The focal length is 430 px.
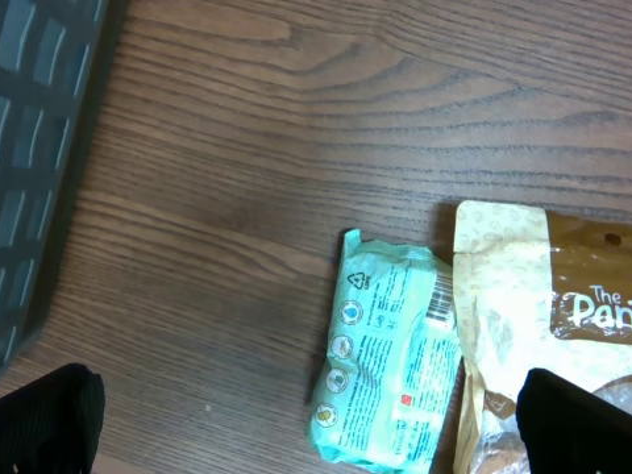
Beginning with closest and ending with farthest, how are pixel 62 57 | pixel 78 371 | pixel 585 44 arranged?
pixel 78 371 → pixel 62 57 → pixel 585 44

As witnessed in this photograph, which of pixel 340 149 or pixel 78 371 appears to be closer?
pixel 78 371

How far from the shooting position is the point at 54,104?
0.19 metres

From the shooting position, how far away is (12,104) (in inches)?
6.29

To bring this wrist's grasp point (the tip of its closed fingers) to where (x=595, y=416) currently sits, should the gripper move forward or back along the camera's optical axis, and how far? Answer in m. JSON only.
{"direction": "back", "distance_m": 0.022}

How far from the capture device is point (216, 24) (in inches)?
9.60

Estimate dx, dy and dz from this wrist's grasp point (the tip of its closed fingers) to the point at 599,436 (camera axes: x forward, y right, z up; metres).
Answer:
(-0.024, 0.050, 0.001)

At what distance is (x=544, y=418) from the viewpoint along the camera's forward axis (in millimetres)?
86

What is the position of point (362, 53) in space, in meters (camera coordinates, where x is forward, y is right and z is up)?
(0.242, 0.026, 0.104)

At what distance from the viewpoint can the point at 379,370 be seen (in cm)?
22.6

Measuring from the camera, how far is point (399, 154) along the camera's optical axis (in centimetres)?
24.5

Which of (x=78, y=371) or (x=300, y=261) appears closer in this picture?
(x=78, y=371)

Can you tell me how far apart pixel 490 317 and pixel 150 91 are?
229mm

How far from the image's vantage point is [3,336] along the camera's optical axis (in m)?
0.21

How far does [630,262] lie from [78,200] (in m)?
0.30

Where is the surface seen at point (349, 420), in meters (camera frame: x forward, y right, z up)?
(0.224, 0.017, -0.096)

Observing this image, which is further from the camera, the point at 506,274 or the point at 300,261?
the point at 300,261

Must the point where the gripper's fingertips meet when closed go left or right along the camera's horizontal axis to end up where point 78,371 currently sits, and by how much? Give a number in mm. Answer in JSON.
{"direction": "left", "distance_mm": 47}

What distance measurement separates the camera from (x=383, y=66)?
24.2 cm

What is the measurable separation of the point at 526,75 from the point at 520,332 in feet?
0.46

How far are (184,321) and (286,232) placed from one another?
83mm

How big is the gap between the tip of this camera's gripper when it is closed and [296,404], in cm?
17.8

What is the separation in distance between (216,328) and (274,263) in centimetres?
5.3

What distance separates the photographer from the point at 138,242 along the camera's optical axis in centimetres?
25.5

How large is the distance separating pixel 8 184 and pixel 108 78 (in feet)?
0.34

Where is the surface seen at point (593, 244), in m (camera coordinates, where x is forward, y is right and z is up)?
(0.210, 0.134, -0.004)

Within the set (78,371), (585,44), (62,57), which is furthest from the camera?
(585,44)
